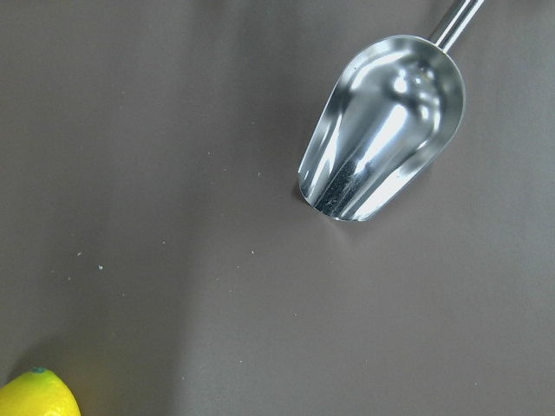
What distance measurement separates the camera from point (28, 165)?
0.307 metres

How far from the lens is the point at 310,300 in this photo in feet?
1.065

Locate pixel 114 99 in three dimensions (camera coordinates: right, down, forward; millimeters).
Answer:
(-129, -84, 315)

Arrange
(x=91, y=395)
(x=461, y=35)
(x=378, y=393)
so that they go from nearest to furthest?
(x=91, y=395) < (x=378, y=393) < (x=461, y=35)

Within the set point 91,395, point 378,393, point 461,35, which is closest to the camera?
point 91,395

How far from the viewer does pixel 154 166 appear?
0.316 meters

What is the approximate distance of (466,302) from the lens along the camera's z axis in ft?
1.108

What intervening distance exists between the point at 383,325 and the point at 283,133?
0.178 m

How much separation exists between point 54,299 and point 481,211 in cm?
35.3

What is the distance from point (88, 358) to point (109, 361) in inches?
0.64

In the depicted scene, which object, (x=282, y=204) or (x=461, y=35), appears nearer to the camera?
(x=282, y=204)

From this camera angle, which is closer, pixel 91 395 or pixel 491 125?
pixel 91 395

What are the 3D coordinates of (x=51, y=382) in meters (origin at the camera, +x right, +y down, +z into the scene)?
(-0.154, 0.120, 0.271)

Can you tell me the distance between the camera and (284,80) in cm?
33.0

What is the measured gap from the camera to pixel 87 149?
0.312 metres

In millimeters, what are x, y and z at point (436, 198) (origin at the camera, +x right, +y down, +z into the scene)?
(134, -7, 339)

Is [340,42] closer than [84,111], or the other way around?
[84,111]

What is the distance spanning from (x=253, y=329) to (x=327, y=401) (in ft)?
0.274

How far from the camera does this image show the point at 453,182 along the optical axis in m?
0.341

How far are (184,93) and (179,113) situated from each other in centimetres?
1.7

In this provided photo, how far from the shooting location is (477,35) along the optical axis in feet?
1.146

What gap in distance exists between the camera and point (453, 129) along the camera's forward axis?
1.006ft

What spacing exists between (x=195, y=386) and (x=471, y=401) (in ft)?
0.749
